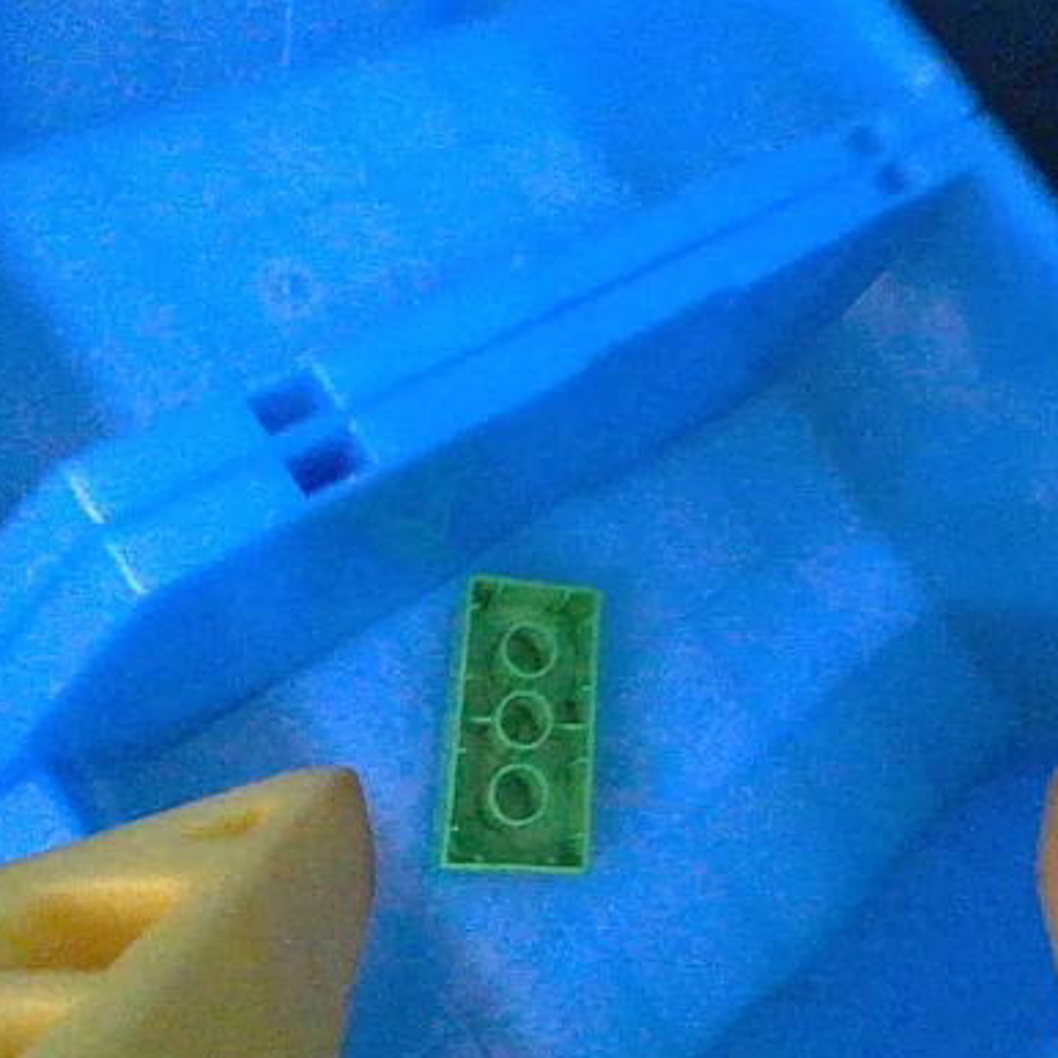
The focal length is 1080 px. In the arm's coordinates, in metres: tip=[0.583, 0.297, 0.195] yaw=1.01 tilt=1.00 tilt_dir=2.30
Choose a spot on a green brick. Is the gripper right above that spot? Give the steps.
Green brick: pixel (524, 722)
Spot straight below the gripper: (389, 923)
Gap right in the picture ~ 0.023 m
Gap up in the picture ~ 0.043 m
Picture right, in the arm's axes = (cos(yaw), sin(yaw)) = (cos(1.01), sin(1.01)) = (0.532, 0.847)
Picture up, in the arm's axes = (-sin(yaw), cos(yaw)) = (-0.847, 0.532)
Move = gap right * picture right + gap up * picture up = 0.023 * (0.532, 0.847) + 0.043 * (-0.847, 0.532) = (-0.024, 0.042) m
New position = tip + move = (0.583, 0.297) + (-0.024, 0.042) = (0.559, 0.339) m
Length of the move = sqrt((-0.024)**2 + 0.042**2) = 0.048 m
Lined up (within 0.02 m)? 0.048 >= 0.02, so no
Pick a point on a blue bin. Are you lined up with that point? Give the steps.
Blue bin: pixel (634, 305)
Spot straight below the gripper: (389, 923)
Gap right in the picture ~ 0.014 m
Gap up in the picture ~ 0.095 m
Picture right, in the arm's axes = (cos(yaw), sin(yaw)) = (cos(1.01), sin(1.01)) = (0.532, 0.847)
Picture up, in the arm's axes = (-sin(yaw), cos(yaw)) = (-0.847, 0.532)
Move = gap right * picture right + gap up * picture up = 0.014 * (0.532, 0.847) + 0.095 * (-0.847, 0.532) = (-0.073, 0.062) m
New position = tip + move = (0.583, 0.297) + (-0.073, 0.062) = (0.510, 0.359) m
Length of the move = sqrt((-0.073)**2 + 0.062**2) = 0.096 m
Lined up (within 0.02 m)? 0.096 >= 0.02, so no
